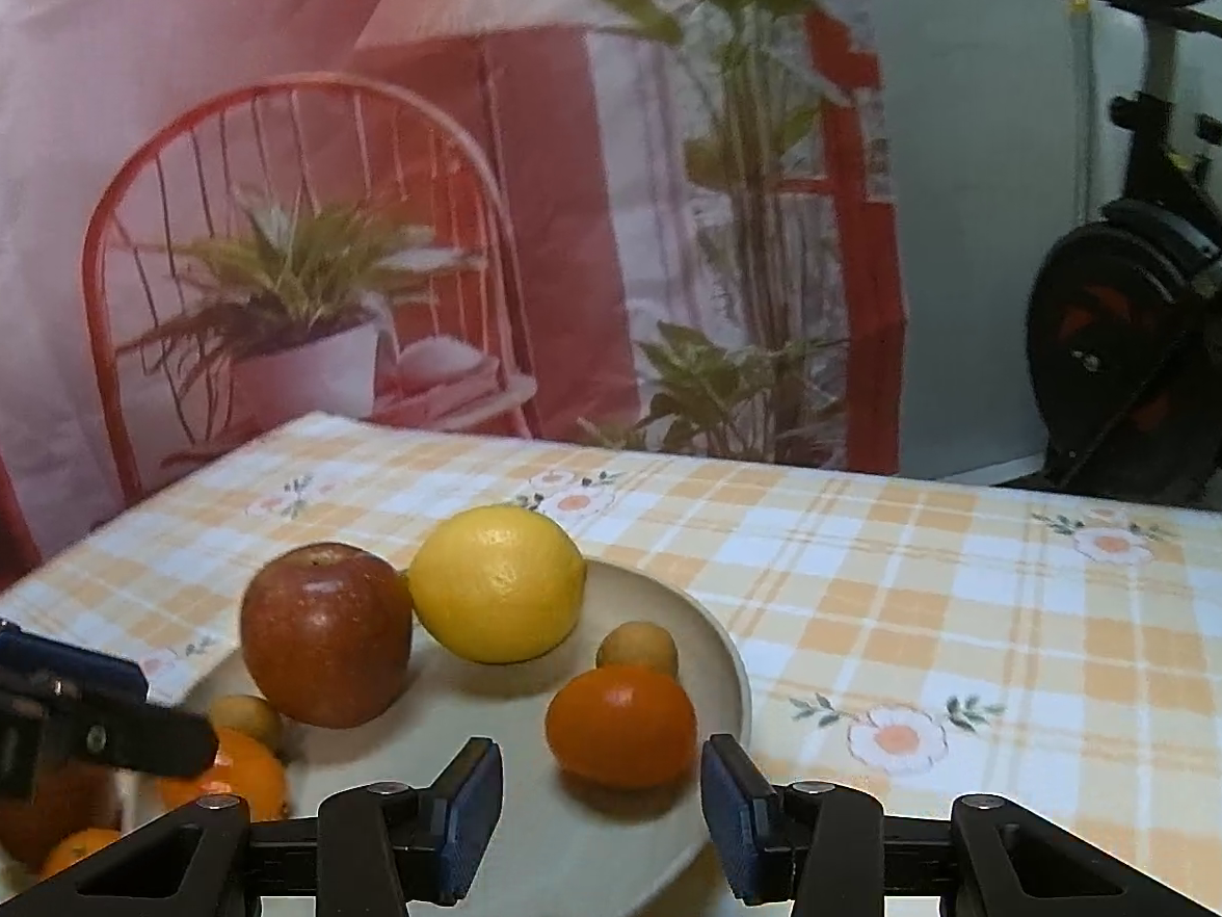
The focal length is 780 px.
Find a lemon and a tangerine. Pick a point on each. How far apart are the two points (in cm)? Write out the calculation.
Lemon: pixel (495, 578), depth: about 25.2 cm
Tangerine: pixel (622, 724), depth: about 20.5 cm
Offset in the image plane: about 5.6 cm
Depth offset = 25.2 - 20.5 = 4.7 cm
Distance = sqrt(offset in the image plane^2 + depth offset^2) = sqrt(5.6^2 + 4.7^2) = 7.3 cm
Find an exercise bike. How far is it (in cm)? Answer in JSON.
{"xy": [1147, 395], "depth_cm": 96.1}
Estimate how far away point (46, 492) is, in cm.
59.9
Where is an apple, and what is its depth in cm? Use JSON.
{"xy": [327, 611], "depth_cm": 23.3}
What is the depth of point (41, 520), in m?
0.604
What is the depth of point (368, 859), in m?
0.078
